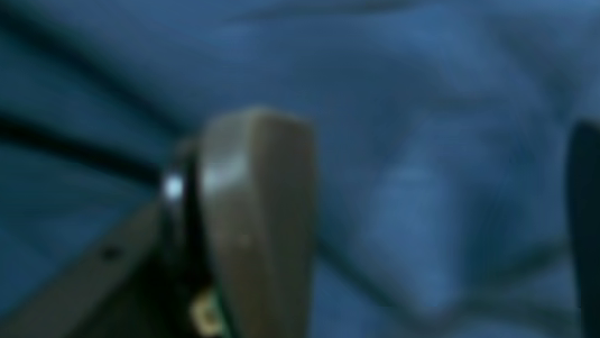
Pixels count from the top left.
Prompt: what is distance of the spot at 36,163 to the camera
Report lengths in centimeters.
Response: 16.9 cm

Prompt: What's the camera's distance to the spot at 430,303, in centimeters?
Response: 16.3 cm

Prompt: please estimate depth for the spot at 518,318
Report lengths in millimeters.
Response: 165 mm

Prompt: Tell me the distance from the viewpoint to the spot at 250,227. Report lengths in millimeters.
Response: 84 mm

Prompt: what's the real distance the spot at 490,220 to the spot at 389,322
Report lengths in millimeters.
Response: 40 mm

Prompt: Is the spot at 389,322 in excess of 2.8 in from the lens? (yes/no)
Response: yes

